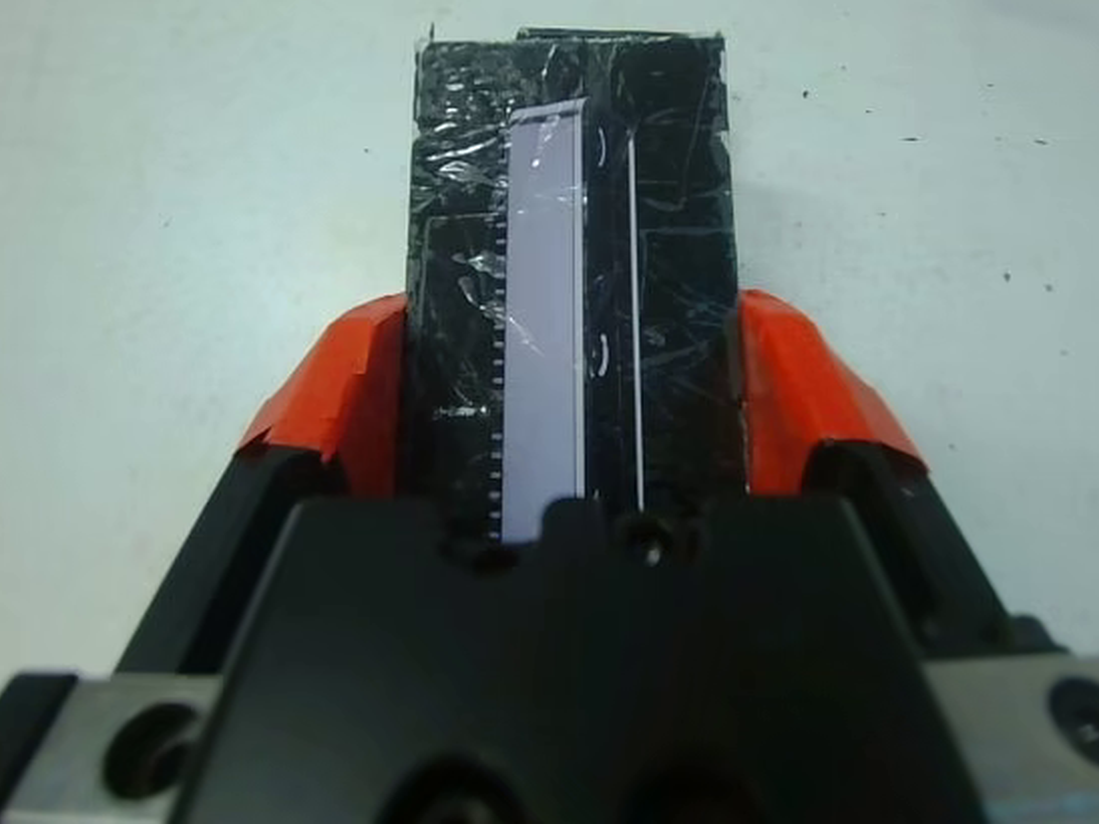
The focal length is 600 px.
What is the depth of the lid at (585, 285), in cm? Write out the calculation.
True span ≈ 6.0 cm
Endpoints: (408, 285), (736, 285)
Span in pixels = 736 − 408 = 328 px
Depth = focal length × true span ÷ span in pixels = 600 × 6.0 ÷ 328 = 11.0 cm
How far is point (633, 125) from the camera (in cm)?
11.7
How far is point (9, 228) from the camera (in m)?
0.153
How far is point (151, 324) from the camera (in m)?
0.139
